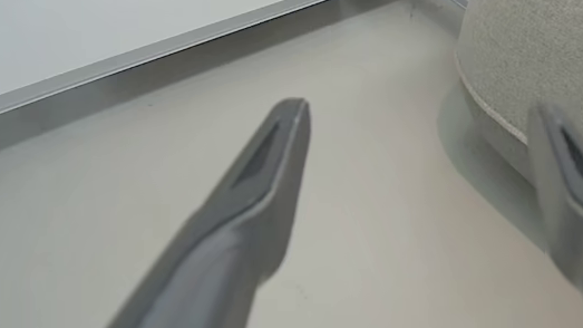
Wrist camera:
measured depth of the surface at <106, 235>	52.6 centimetres
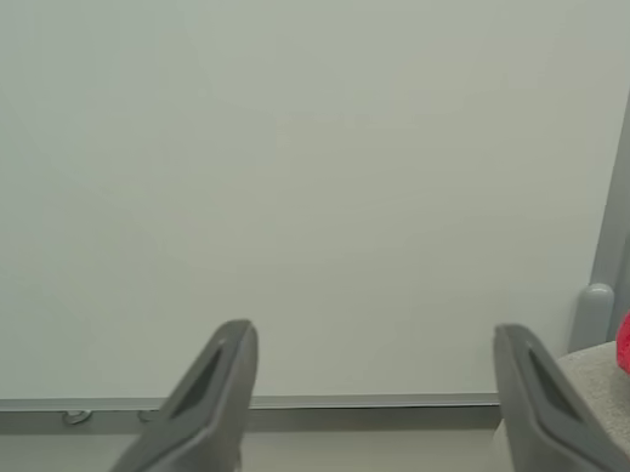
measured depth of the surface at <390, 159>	60.6 centimetres
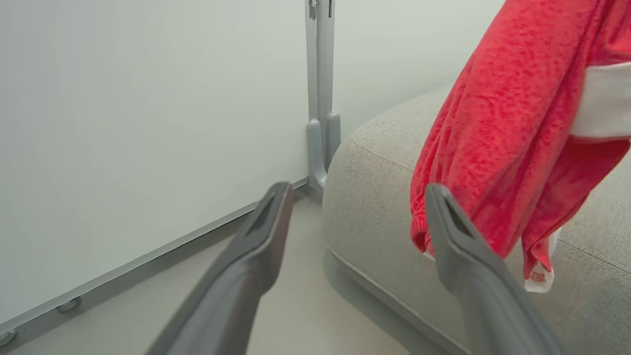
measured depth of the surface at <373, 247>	50.6 centimetres
